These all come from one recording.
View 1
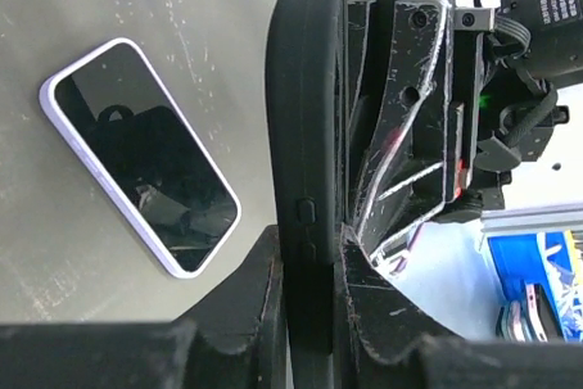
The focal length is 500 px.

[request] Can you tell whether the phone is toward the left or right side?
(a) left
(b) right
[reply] a
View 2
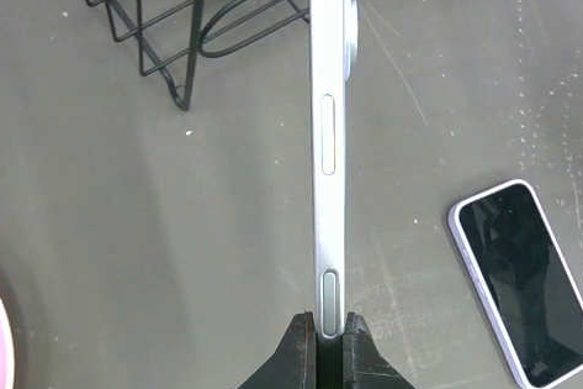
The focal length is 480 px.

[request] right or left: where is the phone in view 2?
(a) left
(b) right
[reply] b
